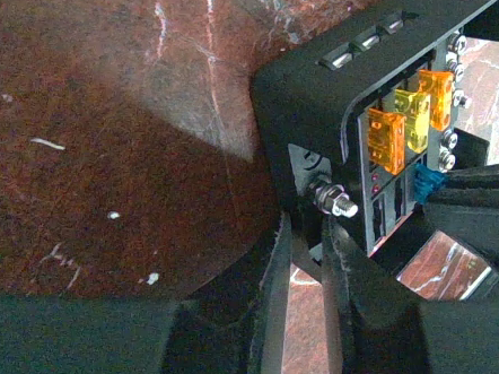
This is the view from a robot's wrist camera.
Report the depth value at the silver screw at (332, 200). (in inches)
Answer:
5.1in
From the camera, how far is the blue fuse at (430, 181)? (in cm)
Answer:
15.4cm
